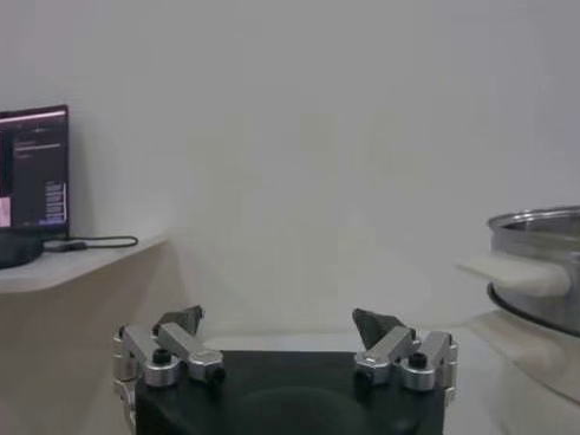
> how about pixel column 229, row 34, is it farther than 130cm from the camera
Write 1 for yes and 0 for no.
0
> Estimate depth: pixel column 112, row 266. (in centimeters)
Looks like 73.7cm.
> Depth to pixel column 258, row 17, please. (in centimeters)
Looks like 69.2cm.
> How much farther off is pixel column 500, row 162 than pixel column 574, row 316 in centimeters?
It's 37.7cm deeper.
